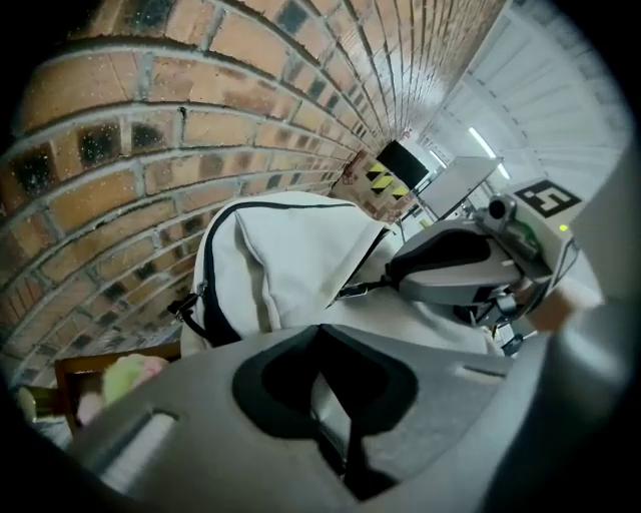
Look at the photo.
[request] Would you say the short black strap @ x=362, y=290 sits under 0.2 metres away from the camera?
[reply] Yes
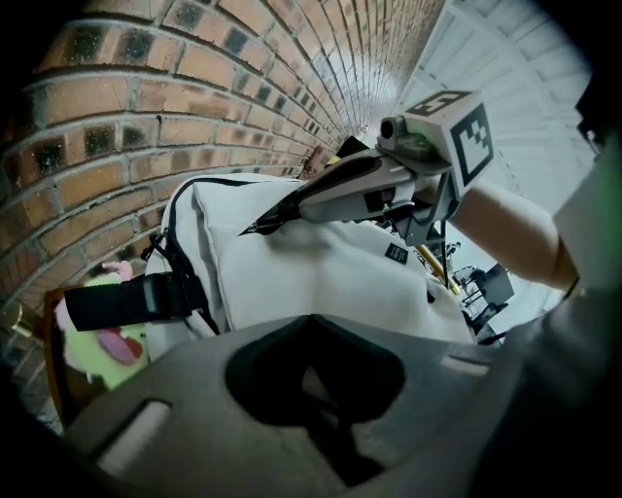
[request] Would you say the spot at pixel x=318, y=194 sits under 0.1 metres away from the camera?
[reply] No
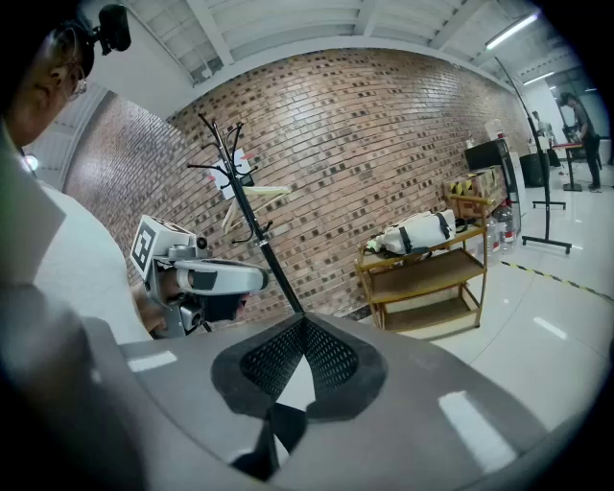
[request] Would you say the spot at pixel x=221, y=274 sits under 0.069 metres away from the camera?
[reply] No
